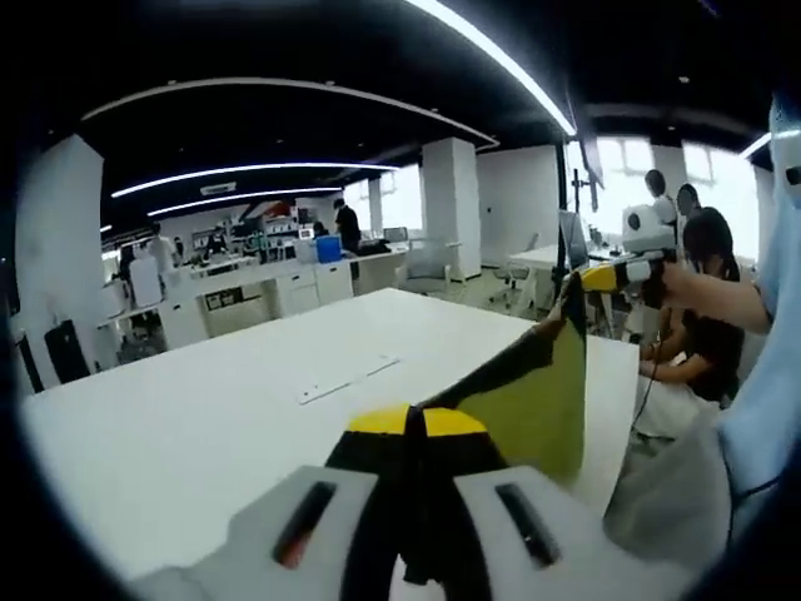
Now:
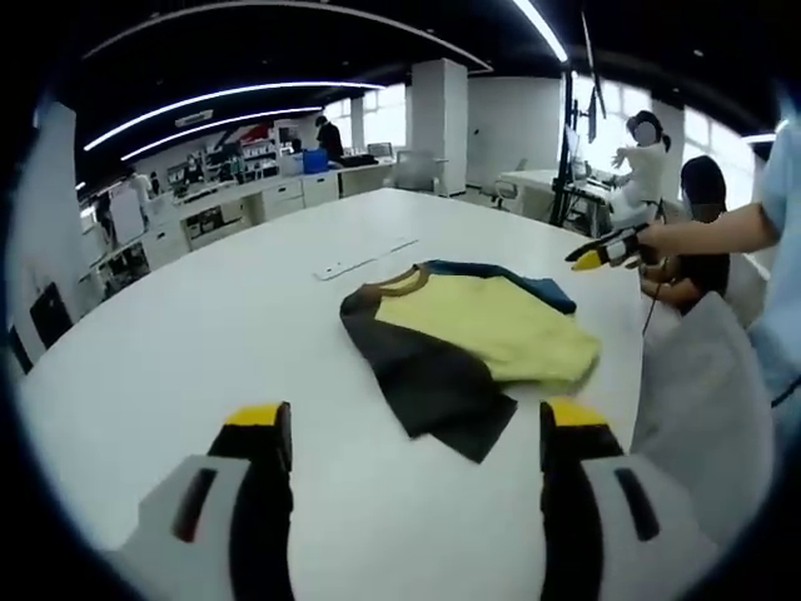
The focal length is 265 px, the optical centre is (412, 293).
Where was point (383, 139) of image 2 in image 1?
[398, 224]
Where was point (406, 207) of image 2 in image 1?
[400, 315]
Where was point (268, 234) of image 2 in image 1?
[266, 337]
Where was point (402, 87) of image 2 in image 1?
[416, 167]
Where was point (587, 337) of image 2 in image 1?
hidden
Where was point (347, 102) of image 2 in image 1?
[365, 183]
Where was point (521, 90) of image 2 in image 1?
[528, 162]
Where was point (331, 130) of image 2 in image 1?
[348, 214]
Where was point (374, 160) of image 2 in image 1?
[387, 249]
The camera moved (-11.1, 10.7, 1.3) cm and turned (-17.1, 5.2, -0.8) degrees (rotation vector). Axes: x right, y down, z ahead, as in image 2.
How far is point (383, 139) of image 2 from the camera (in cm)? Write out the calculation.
Match in image 1: (398, 224)
Lens distortion: too large to triangulate
Depth ~ 530.9 cm
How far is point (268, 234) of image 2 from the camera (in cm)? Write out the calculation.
Match in image 1: (266, 337)
Lens distortion: too large to triangulate
Depth ~ 76.6 cm
